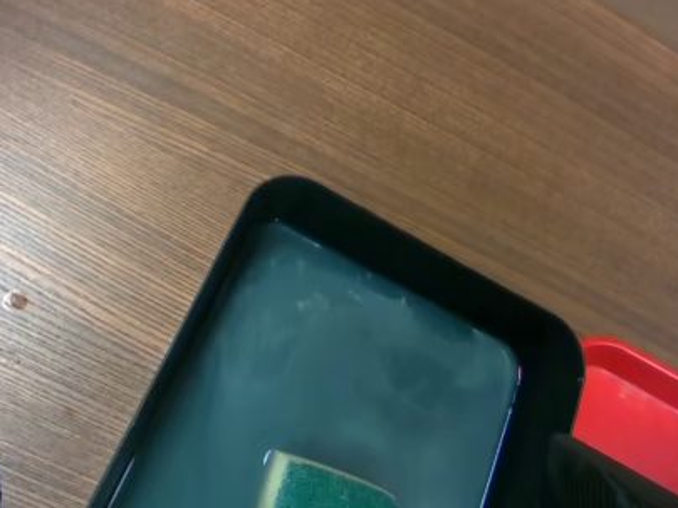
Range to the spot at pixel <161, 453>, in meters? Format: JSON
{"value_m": 0.235}
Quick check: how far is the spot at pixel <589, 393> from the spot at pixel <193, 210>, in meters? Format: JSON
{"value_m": 0.244}
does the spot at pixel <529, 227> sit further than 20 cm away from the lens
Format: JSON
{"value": true}
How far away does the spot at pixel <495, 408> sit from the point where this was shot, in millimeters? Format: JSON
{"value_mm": 302}
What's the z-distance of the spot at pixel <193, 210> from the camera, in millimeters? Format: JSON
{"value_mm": 276}
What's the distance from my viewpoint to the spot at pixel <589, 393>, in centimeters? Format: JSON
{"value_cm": 32.5}
